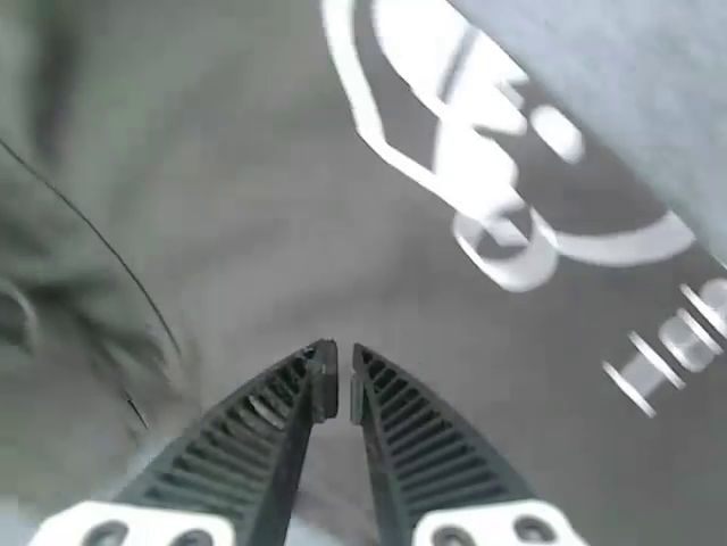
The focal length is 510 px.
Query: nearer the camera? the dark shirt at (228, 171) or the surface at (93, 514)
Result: the surface at (93, 514)
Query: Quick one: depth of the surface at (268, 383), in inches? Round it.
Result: about 4 in
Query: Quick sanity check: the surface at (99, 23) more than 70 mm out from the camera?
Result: yes
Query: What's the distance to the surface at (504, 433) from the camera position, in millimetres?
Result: about 188 mm
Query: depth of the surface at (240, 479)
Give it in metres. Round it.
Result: about 0.08 m
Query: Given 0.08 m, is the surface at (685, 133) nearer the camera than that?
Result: no
